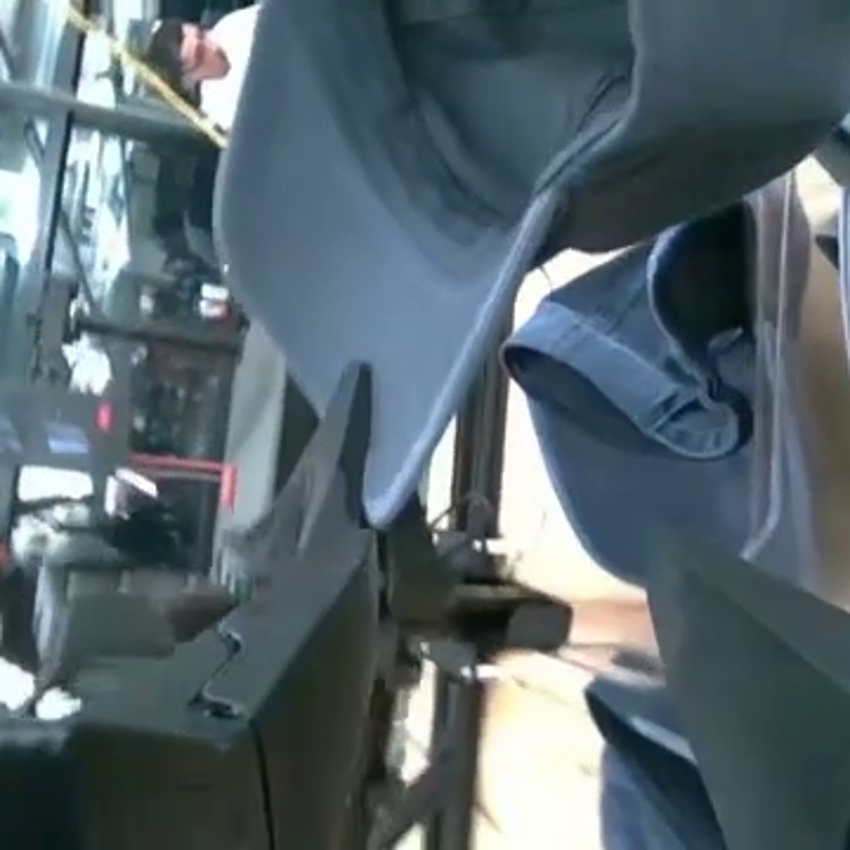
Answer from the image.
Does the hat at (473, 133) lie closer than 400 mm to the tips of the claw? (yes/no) yes
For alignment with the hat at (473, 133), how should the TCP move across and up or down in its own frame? left: 4 mm, up: 58 mm
